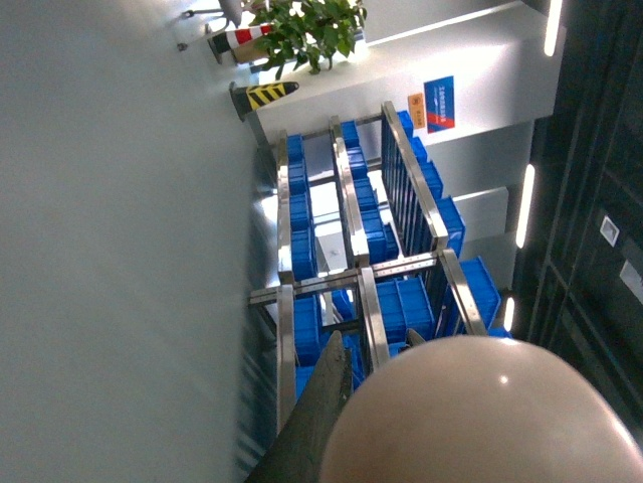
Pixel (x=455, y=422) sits 8.0 centimeters from the camera.
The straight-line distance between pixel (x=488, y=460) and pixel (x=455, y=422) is 0.9 centimeters.
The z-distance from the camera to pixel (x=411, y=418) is 8.3 centimeters.
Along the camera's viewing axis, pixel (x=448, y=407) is 8.2 centimeters out.
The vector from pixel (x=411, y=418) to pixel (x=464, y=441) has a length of 1.1 centimeters.
